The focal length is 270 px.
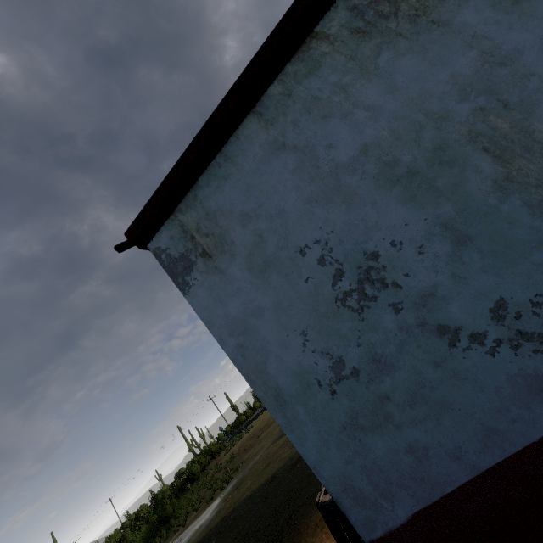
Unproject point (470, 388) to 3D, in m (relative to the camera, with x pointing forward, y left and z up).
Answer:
(1.79, -1.31, -0.77)

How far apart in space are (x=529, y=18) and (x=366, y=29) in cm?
102

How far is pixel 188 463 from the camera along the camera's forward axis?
69250 mm

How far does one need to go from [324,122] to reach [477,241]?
144 centimetres

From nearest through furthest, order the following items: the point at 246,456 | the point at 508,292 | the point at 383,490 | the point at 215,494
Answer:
the point at 508,292 → the point at 383,490 → the point at 215,494 → the point at 246,456

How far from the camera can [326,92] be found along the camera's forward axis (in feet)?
7.28

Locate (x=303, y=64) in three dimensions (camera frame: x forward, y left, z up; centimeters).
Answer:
(230, -27, 175)

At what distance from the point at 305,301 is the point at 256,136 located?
1540 mm

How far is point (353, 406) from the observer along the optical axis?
2055 millimetres

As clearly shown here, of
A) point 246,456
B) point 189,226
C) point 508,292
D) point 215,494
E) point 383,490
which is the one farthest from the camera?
point 246,456

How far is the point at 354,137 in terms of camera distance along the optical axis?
6.97 feet

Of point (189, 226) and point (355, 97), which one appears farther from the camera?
point (189, 226)

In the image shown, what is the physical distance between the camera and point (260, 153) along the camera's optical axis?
2426mm

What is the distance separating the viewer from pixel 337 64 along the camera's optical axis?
219 centimetres

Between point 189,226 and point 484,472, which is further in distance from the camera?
point 189,226

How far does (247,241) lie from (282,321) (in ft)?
2.53

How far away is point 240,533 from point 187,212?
9184 millimetres

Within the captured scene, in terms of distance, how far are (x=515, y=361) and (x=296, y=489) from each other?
725 cm

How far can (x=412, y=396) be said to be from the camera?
6.26 ft

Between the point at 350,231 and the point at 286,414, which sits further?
the point at 286,414

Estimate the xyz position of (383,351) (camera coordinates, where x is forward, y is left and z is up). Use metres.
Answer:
(1.99, -0.82, -0.59)

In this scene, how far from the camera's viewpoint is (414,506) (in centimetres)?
188

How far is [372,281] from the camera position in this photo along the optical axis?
6.67ft
